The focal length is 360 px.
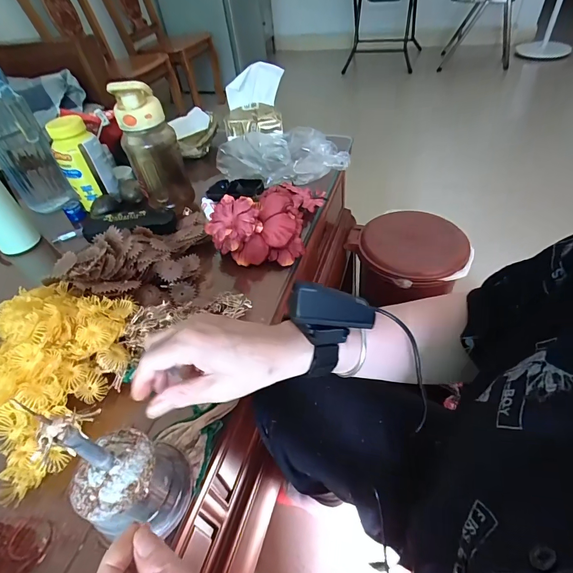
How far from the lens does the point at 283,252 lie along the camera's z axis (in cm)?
55.0

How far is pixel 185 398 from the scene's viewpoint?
11.33 inches

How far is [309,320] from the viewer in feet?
0.925

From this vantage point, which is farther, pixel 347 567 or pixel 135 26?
pixel 135 26

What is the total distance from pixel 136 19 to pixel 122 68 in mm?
302

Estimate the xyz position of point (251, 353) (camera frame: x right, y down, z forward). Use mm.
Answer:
(-28, 53, 285)

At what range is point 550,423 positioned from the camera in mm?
190

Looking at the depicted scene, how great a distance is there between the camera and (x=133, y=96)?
53.5 centimetres

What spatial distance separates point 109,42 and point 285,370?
254.1 cm

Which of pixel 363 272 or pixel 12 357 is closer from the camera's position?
pixel 12 357

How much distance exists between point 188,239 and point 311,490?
413 millimetres

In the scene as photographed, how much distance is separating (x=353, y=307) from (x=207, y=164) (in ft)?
2.255

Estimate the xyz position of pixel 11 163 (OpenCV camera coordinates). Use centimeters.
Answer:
(-50.8, -22.7, 66.1)

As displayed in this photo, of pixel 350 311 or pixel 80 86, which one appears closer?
pixel 350 311

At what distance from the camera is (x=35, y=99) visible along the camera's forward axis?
1.543m

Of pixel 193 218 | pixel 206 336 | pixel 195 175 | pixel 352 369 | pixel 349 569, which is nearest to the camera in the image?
pixel 206 336

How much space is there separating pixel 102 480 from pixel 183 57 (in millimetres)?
2653

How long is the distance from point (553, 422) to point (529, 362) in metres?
0.042

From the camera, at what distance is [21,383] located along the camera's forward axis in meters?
0.359

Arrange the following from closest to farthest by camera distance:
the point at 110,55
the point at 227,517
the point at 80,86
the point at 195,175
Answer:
1. the point at 227,517
2. the point at 195,175
3. the point at 80,86
4. the point at 110,55

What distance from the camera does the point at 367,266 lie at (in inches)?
33.13

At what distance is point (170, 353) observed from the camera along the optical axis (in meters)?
0.281

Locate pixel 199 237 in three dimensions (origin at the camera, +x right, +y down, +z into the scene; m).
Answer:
(-0.143, -0.080, 0.585)
